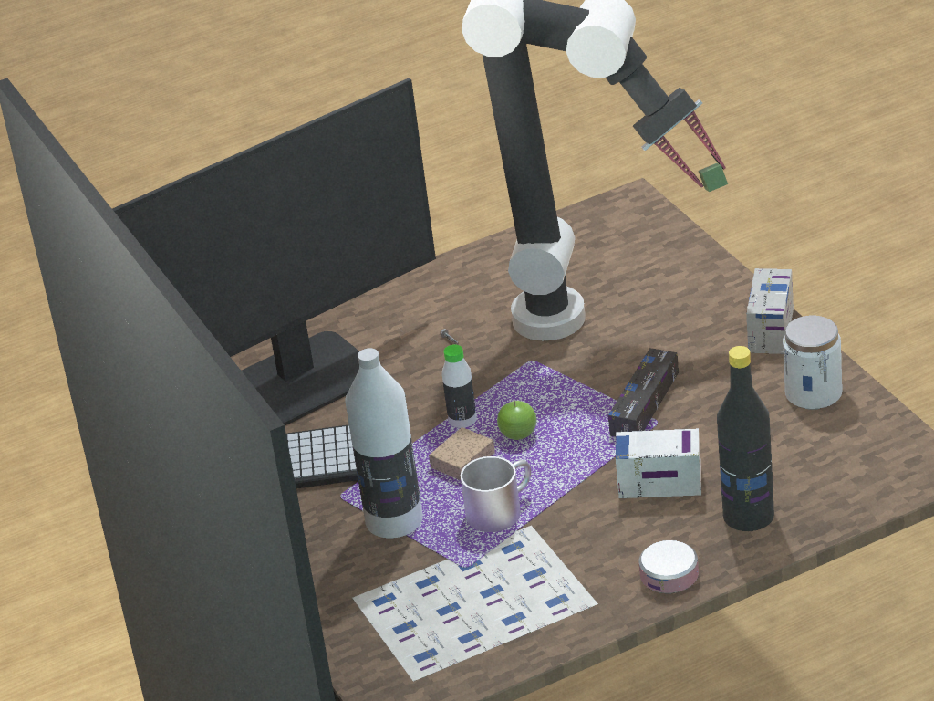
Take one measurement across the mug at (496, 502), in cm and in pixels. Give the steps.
True span: about 11.4 cm
Endpoints: (496, 456), (496, 531)
Span in pixels = 531 - 456 = 75 px
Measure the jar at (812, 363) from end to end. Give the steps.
True span: about 14.5 cm
Endpoints: (810, 316), (814, 409)
Span in pixels = sqrt((814 - 810)^2 + (409 - 316)^2) = 93 px
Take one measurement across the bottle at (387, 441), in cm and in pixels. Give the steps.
True span: about 8.6 cm
Endpoints: (353, 447), (410, 438)
Span in pixels = sqrt((410 - 353)^2 + (447 - 438)^2) = 58 px
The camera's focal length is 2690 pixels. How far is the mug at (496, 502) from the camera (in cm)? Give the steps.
Depth = focal length * true span / span in pixels = 2690 * 11.4 / 75 = 408.9 cm
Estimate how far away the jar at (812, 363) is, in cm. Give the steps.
Depth = focal length * true span / span in pixels = 2690 * 14.5 / 93 = 419.4 cm
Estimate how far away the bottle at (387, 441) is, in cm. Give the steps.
Depth = focal length * true span / span in pixels = 2690 * 8.6 / 58 = 398.9 cm
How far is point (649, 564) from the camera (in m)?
3.88
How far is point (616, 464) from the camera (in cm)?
402.7
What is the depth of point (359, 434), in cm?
394.1
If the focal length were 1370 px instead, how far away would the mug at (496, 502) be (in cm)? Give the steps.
Depth = focal length * true span / span in pixels = 1370 * 11.4 / 75 = 208.2 cm
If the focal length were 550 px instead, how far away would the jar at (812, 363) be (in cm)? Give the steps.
Depth = focal length * true span / span in pixels = 550 * 14.5 / 93 = 85.8 cm
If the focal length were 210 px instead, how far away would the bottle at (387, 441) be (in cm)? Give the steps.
Depth = focal length * true span / span in pixels = 210 * 8.6 / 58 = 31.1 cm
